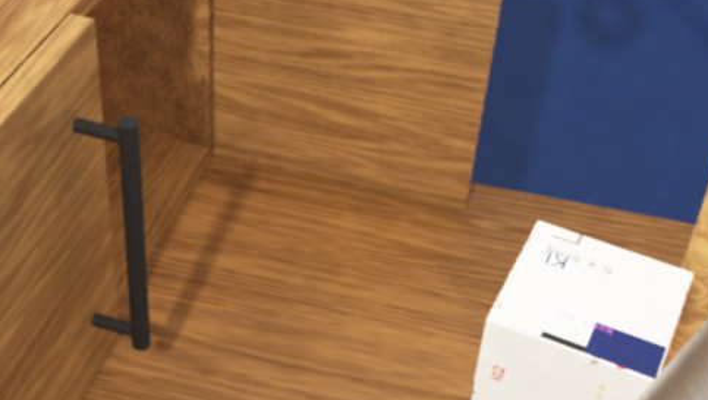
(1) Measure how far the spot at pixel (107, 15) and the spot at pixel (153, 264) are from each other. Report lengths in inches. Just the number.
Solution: 7.2
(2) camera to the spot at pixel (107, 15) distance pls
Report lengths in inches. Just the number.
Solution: 32.8
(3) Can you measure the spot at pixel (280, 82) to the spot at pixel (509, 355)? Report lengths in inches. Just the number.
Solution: 14.8
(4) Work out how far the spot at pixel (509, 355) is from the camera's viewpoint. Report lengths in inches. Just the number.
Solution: 20.2
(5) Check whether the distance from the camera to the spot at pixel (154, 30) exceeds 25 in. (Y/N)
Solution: Y
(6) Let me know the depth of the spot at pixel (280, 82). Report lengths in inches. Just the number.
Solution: 33.0
